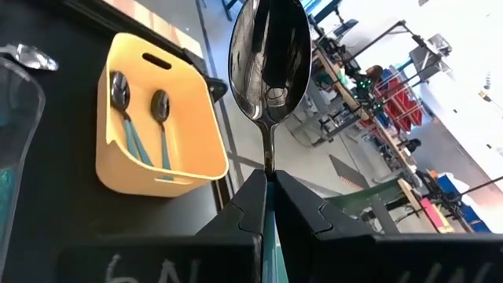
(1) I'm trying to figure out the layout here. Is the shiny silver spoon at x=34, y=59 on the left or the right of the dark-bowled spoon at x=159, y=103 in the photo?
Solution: left
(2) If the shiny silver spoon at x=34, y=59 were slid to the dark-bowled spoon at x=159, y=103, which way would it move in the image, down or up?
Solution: down
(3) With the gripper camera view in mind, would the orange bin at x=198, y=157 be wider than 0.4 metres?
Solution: no
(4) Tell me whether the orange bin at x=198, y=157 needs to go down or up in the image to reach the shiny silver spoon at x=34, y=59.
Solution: up
